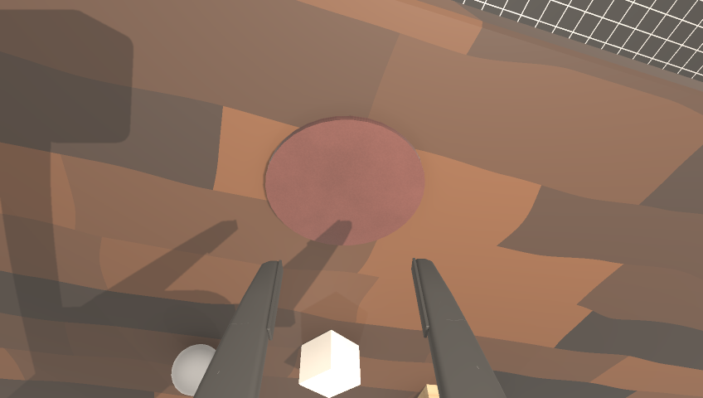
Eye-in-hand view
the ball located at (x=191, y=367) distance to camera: 28.9cm
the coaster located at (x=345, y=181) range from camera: 20.9cm
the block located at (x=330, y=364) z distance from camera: 28.5cm
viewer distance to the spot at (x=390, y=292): 27.9cm
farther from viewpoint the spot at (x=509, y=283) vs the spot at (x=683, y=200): the spot at (x=509, y=283)
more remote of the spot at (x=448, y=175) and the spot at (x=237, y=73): the spot at (x=448, y=175)
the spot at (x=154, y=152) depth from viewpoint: 19.9cm
